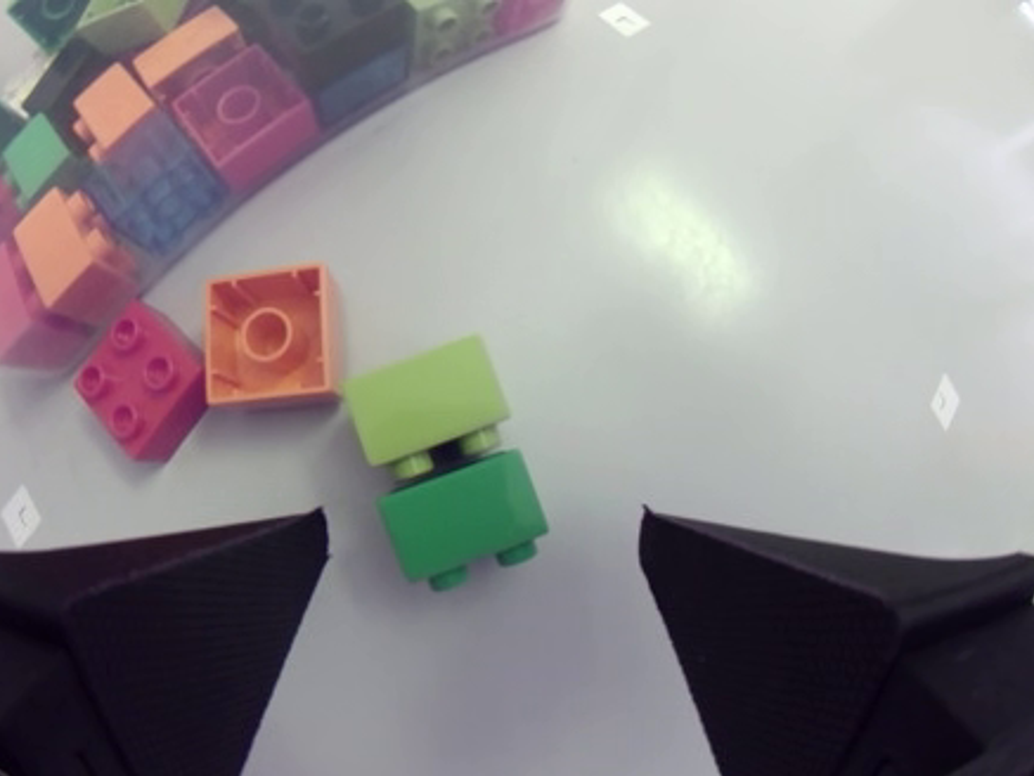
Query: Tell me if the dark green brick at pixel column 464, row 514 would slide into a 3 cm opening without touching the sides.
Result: yes
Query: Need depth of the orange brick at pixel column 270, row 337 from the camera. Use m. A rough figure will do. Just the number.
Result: 0.13
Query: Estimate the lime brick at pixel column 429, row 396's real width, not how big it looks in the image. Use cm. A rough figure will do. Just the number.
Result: 2
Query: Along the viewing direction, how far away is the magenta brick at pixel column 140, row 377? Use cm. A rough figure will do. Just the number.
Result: 12
